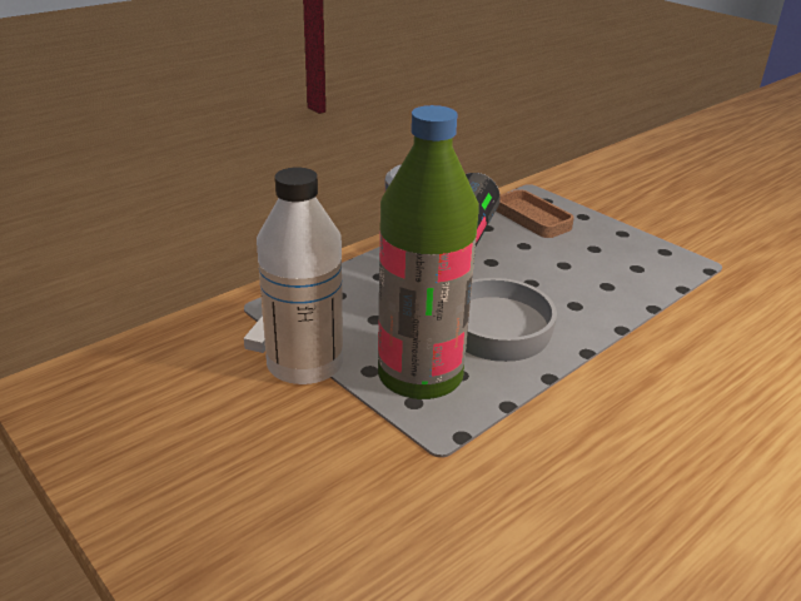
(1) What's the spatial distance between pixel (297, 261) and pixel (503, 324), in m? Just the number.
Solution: 0.21
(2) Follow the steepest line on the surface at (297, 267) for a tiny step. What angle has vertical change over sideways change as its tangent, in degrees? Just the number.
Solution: 90
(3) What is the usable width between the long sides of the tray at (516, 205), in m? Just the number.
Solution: 0.04
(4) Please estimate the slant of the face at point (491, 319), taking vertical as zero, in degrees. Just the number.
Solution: 90
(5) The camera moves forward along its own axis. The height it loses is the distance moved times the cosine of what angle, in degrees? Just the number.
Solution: 57
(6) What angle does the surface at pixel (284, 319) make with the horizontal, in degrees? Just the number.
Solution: 90
